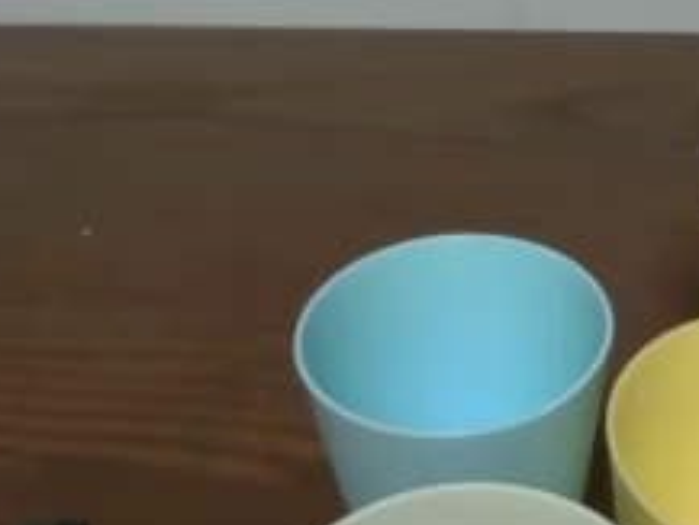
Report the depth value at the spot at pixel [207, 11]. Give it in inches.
24.9 inches

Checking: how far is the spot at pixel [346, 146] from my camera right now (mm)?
507 millimetres

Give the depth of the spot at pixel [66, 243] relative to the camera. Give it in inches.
18.3 inches

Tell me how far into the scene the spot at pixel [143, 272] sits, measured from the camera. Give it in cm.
44.1 centimetres

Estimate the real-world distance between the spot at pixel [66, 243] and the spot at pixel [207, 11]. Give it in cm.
21.9 centimetres

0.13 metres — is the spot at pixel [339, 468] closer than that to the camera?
No

